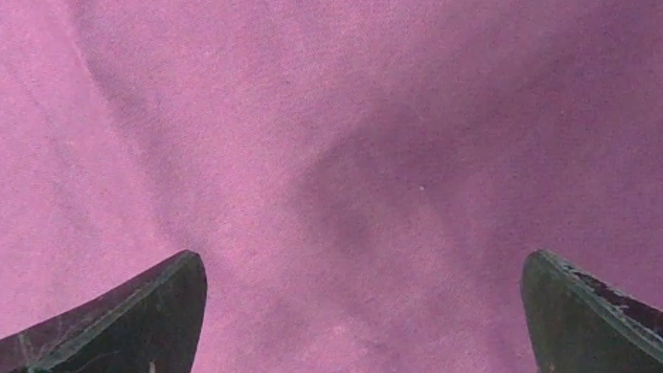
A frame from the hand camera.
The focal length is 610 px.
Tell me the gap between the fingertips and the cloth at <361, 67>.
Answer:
6.9 cm
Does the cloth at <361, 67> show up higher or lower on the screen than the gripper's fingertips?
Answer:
higher
